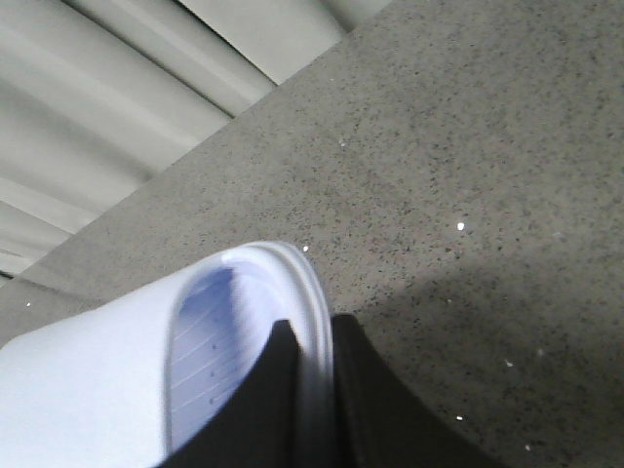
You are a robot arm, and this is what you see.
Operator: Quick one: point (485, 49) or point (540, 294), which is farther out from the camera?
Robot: point (485, 49)
